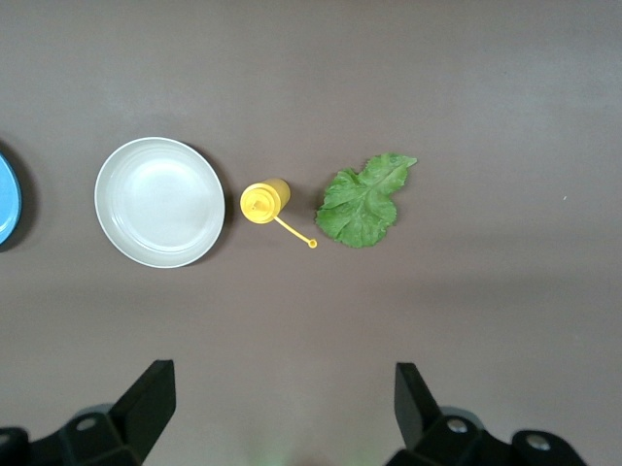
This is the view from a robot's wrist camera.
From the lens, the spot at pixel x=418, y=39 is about 0.527 m away.
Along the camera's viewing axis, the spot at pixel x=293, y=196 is 0.580 m out.
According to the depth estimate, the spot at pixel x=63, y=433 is 0.102 m from the camera.
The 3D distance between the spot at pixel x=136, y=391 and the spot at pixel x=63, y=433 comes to 0.023 m.
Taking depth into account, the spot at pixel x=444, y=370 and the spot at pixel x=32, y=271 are 0.711 m apart.
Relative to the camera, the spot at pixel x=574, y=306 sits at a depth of 0.602 m.
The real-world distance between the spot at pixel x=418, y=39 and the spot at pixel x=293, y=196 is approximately 0.287 m.
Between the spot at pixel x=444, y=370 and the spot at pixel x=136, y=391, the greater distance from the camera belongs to the spot at pixel x=444, y=370.
